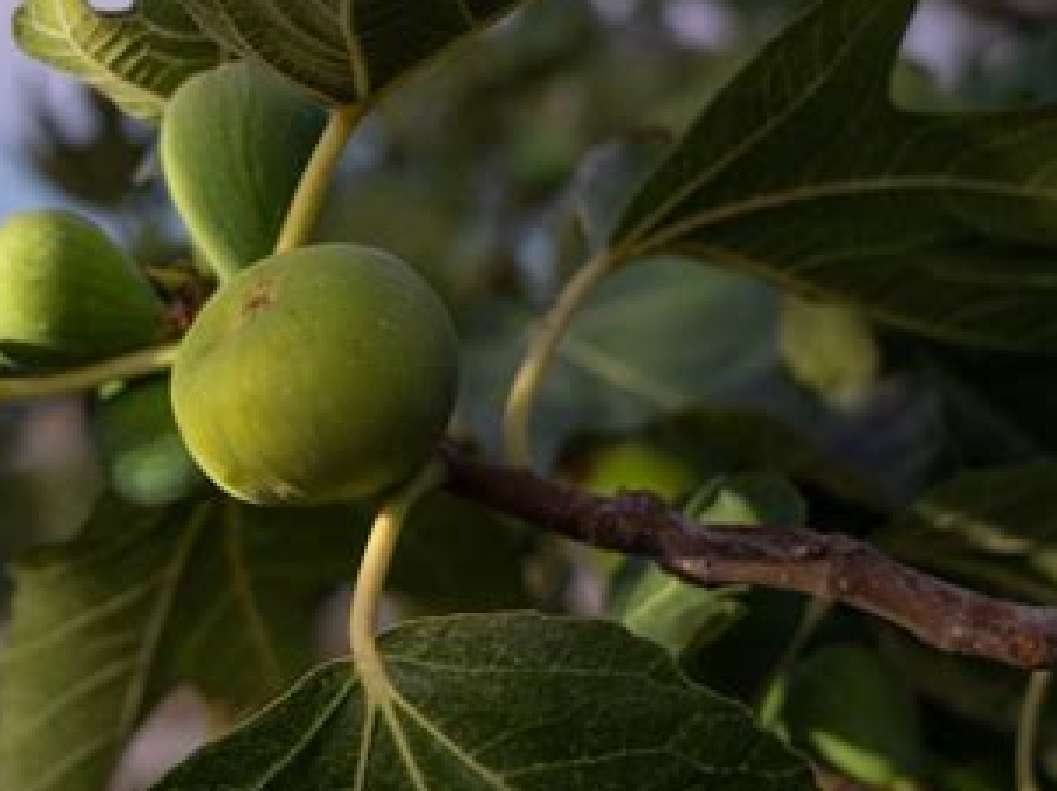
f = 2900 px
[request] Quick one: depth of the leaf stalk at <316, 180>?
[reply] 43.5 centimetres
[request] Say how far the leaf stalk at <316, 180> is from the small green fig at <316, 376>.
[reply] 5.0 centimetres
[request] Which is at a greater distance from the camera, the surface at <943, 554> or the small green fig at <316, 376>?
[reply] the surface at <943, 554>
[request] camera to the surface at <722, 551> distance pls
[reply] 41.5 centimetres
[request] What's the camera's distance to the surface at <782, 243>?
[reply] 50.7 centimetres
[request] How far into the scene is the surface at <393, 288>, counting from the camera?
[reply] 40.4 centimetres
